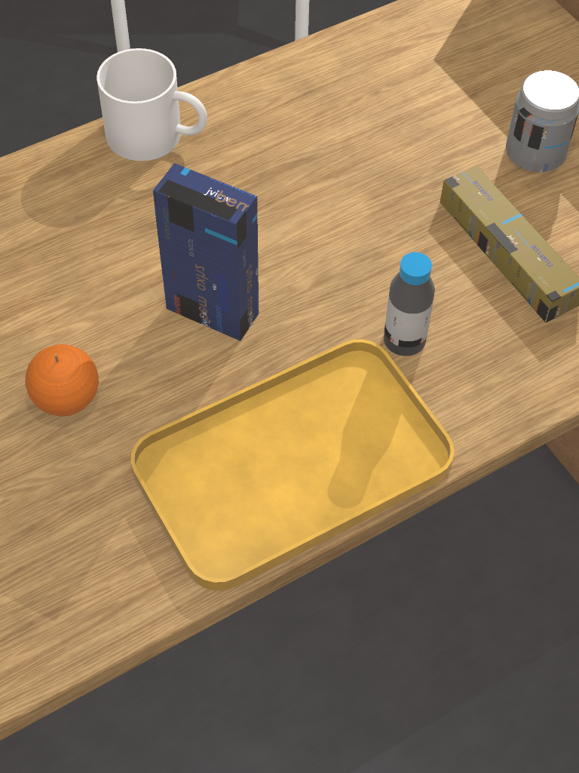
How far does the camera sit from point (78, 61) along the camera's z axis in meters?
2.643

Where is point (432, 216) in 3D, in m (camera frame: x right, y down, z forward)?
(0.159, -0.189, 1.374)

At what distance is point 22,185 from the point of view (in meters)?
1.392

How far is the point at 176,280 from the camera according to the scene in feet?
4.084

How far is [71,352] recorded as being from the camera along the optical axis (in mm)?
1191

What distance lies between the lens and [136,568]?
113.3 centimetres

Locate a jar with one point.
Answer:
[543, 121]

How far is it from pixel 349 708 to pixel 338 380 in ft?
2.597

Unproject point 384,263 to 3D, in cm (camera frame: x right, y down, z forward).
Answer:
(10.3, -13.2, 133.5)

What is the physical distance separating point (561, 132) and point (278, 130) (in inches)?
12.73

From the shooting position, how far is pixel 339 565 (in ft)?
6.552

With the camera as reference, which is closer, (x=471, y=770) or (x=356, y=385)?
(x=356, y=385)

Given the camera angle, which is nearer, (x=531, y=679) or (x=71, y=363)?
(x=71, y=363)

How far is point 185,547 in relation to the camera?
1.142 m

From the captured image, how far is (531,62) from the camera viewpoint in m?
1.514

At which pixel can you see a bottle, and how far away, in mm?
(409, 306), 1199 mm

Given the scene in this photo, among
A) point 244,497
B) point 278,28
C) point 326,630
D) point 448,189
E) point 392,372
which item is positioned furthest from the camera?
point 278,28

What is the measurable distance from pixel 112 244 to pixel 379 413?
0.355 m

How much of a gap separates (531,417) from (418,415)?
11.2 cm
